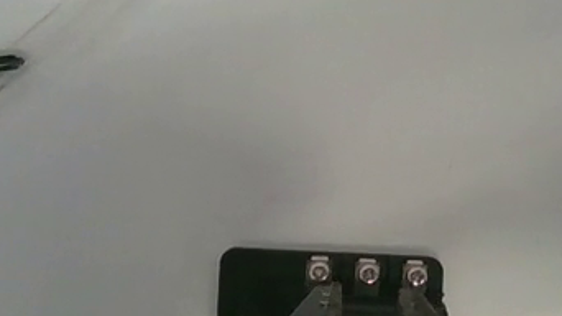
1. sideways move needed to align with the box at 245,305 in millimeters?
left: 32 mm
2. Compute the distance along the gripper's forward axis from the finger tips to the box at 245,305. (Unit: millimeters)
25 mm
